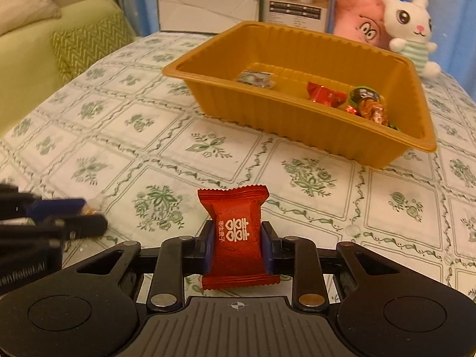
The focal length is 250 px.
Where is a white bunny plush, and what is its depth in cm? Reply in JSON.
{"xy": [407, 20], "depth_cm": 33.3}
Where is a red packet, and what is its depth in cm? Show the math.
Position in the image: (233, 209)
Endpoints: (234, 188), (241, 286)
Apparent span = sqrt((241 - 234)^2 + (286 - 188)^2) = 98 px
Real span: about 5.5 cm
Distance from the camera = focal length * real span / apparent span = 250 * 5.5 / 98 = 14.0 cm
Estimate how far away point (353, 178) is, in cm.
22.1
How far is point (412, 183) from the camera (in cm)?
21.3
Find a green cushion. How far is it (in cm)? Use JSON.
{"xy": [77, 46], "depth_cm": 90.5}
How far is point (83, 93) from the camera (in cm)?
35.4
